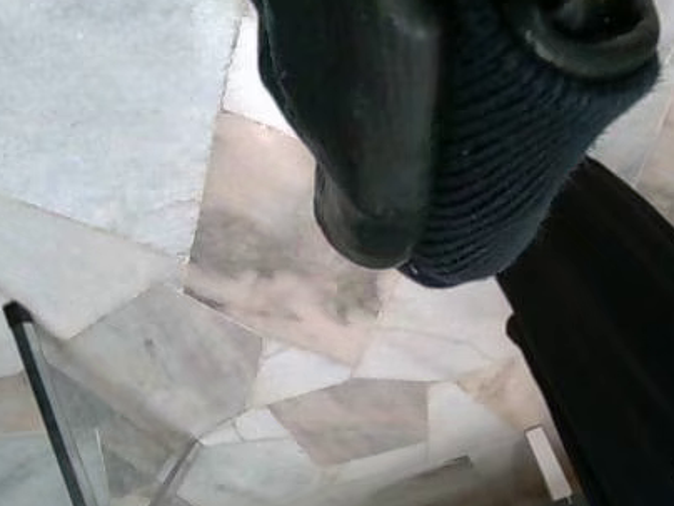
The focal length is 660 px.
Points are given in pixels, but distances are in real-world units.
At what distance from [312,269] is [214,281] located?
5.67 inches

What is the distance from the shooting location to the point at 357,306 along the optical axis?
1085 mm

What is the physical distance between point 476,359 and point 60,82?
0.810 m

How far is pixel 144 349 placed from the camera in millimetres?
1065

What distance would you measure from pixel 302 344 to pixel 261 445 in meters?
0.279

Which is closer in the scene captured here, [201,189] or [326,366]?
[201,189]

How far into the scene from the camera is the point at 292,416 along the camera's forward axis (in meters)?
1.238

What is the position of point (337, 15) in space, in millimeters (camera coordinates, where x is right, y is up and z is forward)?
(0, 23, 67)

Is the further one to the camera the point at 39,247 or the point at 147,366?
the point at 147,366

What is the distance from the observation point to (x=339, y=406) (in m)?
1.245

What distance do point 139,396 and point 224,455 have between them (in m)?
0.235

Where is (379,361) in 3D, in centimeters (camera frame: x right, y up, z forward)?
(7.6, -19.4, 118.2)

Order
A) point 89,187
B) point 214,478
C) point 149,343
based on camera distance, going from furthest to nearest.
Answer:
point 214,478 → point 149,343 → point 89,187

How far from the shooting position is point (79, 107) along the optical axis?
2.669 ft

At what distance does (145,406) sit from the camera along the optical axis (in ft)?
3.765

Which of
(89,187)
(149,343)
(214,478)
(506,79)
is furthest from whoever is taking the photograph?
(214,478)

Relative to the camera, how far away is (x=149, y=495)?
1314 millimetres

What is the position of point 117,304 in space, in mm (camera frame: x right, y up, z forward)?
(-314, -77, 1000)

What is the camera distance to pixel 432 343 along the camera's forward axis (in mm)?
1177

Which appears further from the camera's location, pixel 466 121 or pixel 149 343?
pixel 149 343

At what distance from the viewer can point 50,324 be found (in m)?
1.002

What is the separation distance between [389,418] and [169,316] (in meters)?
0.498

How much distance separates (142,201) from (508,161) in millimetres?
879
